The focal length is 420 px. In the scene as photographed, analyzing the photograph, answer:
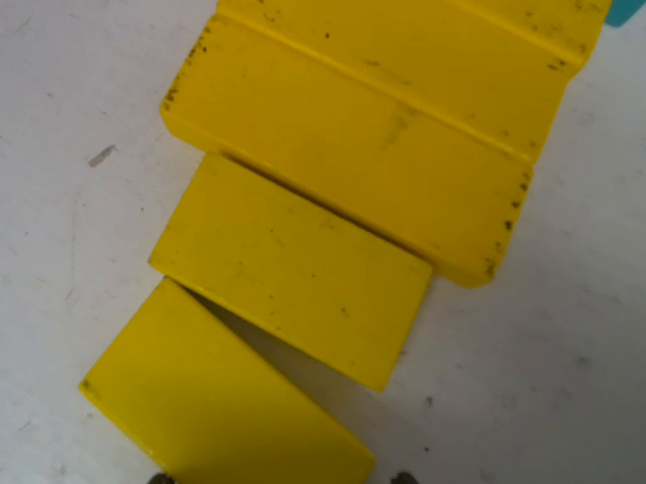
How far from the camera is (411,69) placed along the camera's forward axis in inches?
4.41

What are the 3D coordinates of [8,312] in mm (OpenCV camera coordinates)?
(-81, 17, 101)

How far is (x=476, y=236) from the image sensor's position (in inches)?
4.11

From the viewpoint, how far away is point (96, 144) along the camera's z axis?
113 mm

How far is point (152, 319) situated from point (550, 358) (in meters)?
0.10

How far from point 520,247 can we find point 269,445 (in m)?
0.08

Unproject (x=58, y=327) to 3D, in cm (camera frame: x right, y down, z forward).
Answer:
(-6.8, 2.0, 10.2)

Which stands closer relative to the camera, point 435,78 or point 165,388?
point 165,388

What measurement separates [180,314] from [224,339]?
1.2 cm

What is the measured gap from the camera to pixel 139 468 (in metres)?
0.10

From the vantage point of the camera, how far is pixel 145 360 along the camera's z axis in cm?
9.1

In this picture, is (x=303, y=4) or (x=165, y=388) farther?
(x=303, y=4)

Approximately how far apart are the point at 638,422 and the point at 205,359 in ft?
0.36

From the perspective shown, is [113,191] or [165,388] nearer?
[165,388]

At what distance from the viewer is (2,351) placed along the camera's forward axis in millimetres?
99

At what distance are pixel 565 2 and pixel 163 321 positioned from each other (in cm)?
12.7

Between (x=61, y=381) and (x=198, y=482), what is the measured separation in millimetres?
44

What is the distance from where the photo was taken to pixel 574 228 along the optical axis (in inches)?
4.87

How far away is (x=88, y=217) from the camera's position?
109 mm

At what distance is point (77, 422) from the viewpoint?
0.10 m

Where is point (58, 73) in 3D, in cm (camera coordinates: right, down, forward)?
(-7.6, -4.5, 11.6)
